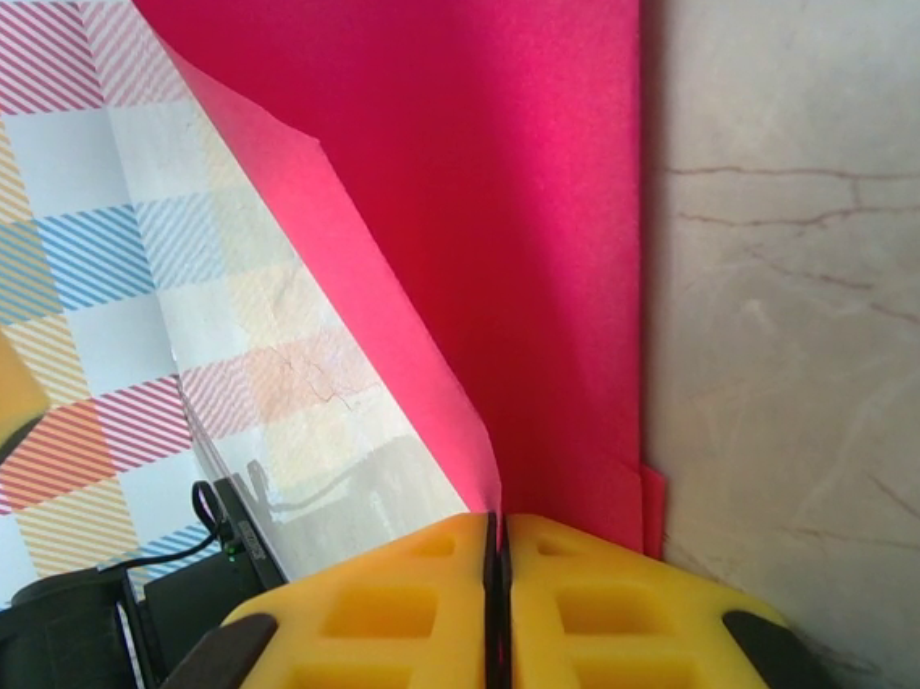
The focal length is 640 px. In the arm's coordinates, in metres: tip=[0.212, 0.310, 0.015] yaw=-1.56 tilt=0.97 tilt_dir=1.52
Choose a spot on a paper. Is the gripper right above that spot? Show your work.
Paper: at (455, 52)
Spot straight below the gripper: (542, 522)
Gap right in the picture ~ -0.006 m
Gap up in the picture ~ 0.067 m
Picture right, in the arm's axes = (cos(yaw), sin(yaw)) = (cos(-1.56), sin(-1.56)) = (0.011, -1.000)
Picture up, in the arm's axes = (-sin(yaw), cos(yaw)) = (1.000, 0.011)
Move = gap right * picture right + gap up * picture up = -0.006 * (0.011, -1.000) + 0.067 * (1.000, 0.011) = (0.067, 0.007) m
Goal = tip + move = (0.212, 0.310) + (0.067, 0.007) = (0.279, 0.317) m
Distance to move = sqrt(0.067**2 + 0.007**2) = 0.067 m
Lined up (within 0.02 m)? 0.067 >= 0.02, so no
